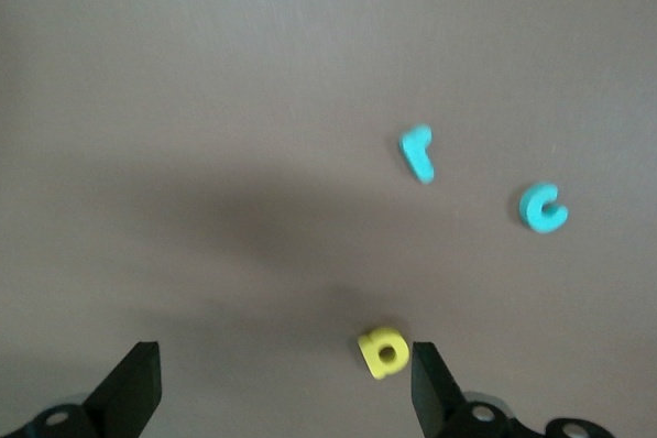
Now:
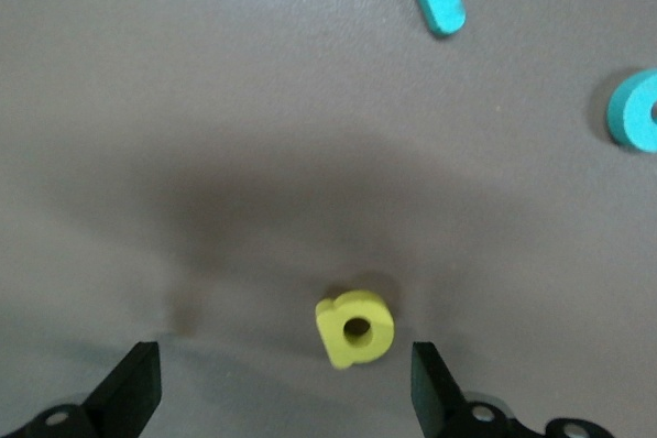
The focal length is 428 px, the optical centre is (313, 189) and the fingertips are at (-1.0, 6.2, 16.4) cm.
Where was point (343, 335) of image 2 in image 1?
[378, 357]
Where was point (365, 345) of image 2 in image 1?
[393, 362]
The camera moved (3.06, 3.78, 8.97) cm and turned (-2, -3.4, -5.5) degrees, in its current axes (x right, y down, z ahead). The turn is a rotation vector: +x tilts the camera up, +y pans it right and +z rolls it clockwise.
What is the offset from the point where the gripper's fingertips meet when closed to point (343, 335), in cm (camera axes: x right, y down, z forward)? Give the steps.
In image 1: (378, 357)
Lens distortion: small
Corrected for the turn = (378, 357) rotated by (2, 3.4, 5.5) degrees = (387, 348)
Parallax in x = 387 - 343 = 44 px
Pixels from centre = 387 - 313 = 74 px
Depth = (focal length * move right - pixels from centre * move ahead) / parallax = (428 * 3.06 - 74 * 8.97) / 44 = (1309.68 - 663.78) / 44 = 645.9 / 44 = 14.7 cm
Right of the camera = (x - centre x) * depth / focal length = (343 - 313) * 14.7 / 428 = 1.0 cm
Down from the camera = (y - centre y) * depth / focal length = (335 - 189) * 14.7 / 428 = 5.0 cm
Offset = (right, down, depth) - fingertips = (1.0, 5.0, 14.7) - (-1.0, 6.2, 16.4) = (2.0, -1.2, -1.7) cm
Is that point where the fingertips would close? maybe
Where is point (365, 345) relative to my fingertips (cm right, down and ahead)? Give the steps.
In image 1: (393, 362)
Lens distortion: small
Corrected for the turn = (393, 362) rotated by (2, 3.4, 5.5) degrees = (402, 355)
Parallax in x = 402 - 365 = 37 px
Pixels from centre = 402 - 313 = 89 px
Depth = (focal length * move right - pixels from centre * move ahead) / parallax = (428 * 3.06 - 89 * 8.97) / 37 = (1309.68 - 798.33) / 37 = 511.35 / 37 = 13.8 cm
Right of the camera = (x - centre x) * depth / focal length = (365 - 313) * 13.8 / 428 = 1.7 cm
Down from the camera = (y - centre y) * depth / focal length = (345 - 189) * 13.8 / 428 = 5.0 cm
Offset = (right, down, depth) - fingertips = (1.7, 5.0, 13.8) - (-1.0, 6.2, 16.4) = (2.7, -1.2, -2.6) cm
Is that point where the fingertips would close? maybe
